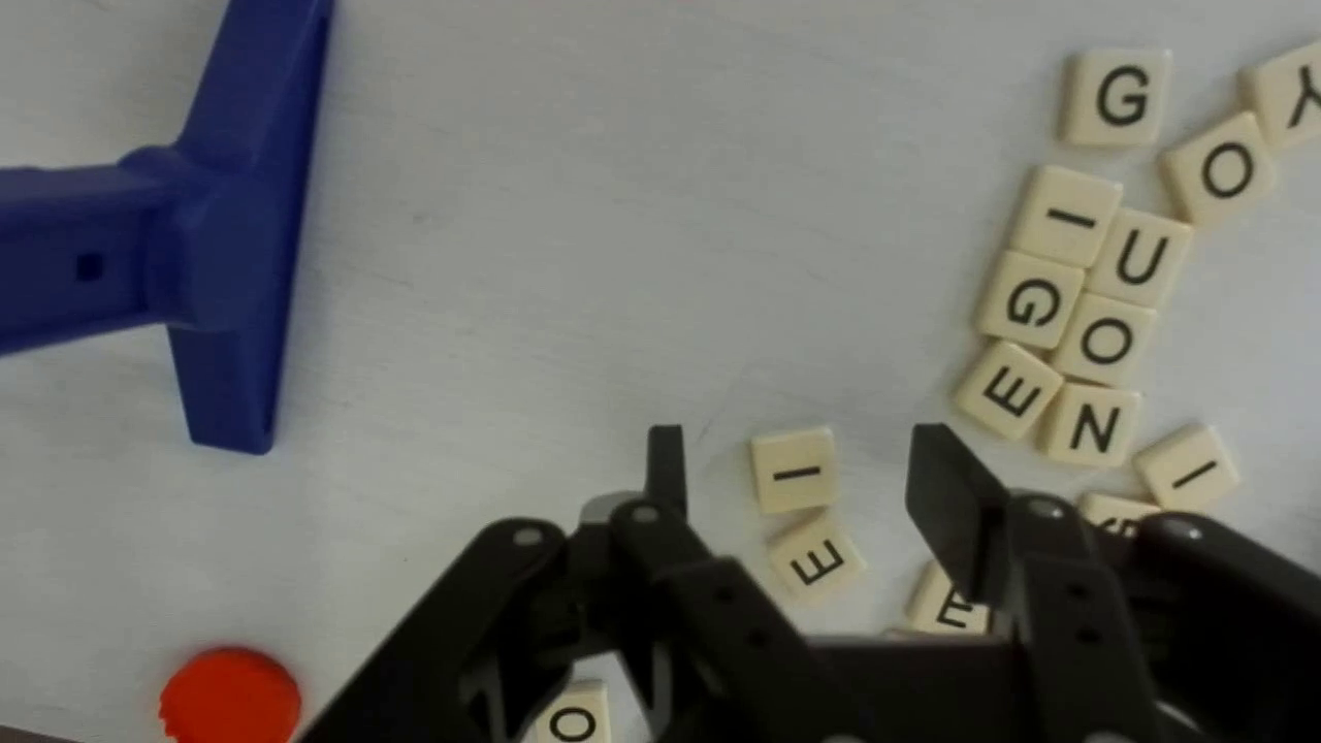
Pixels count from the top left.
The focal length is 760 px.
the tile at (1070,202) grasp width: 0.020m.
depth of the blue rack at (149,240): 0.119m.
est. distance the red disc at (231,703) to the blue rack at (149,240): 0.129m.
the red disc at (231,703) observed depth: 0.191m.
